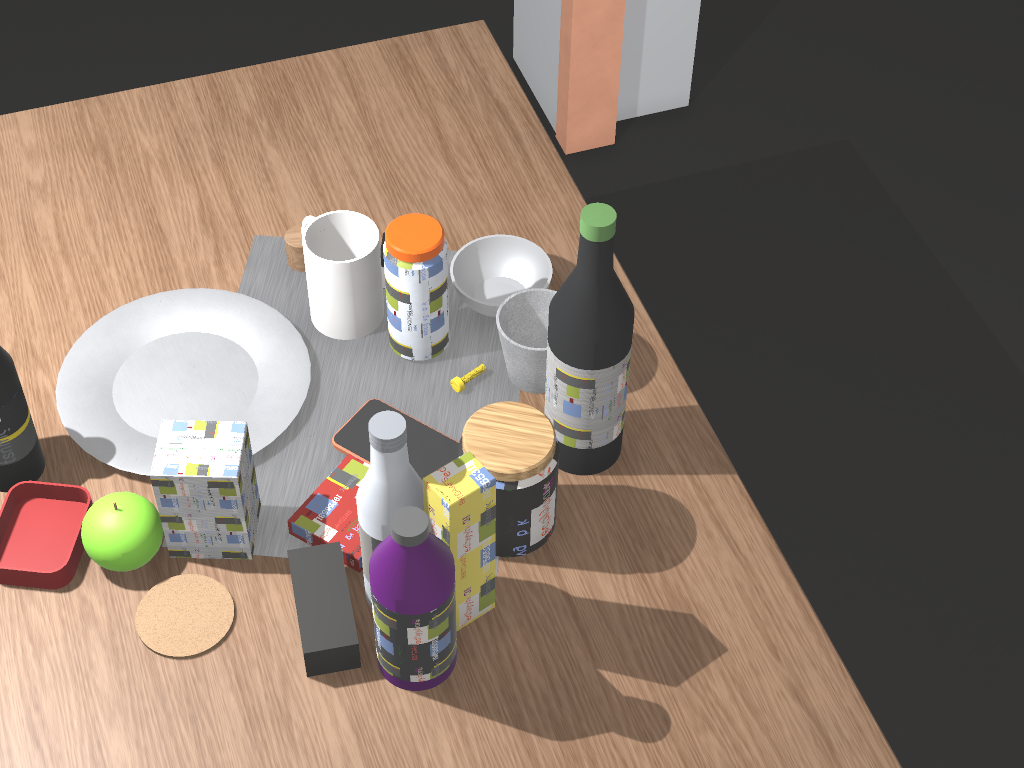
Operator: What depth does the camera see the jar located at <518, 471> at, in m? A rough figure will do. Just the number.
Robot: 1.4
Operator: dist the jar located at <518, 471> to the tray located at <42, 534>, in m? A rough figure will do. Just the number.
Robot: 0.5
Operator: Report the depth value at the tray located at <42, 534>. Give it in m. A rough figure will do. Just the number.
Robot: 1.5
